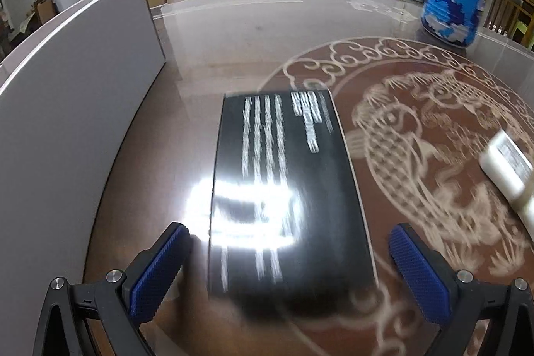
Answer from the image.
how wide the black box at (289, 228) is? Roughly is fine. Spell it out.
Six centimetres
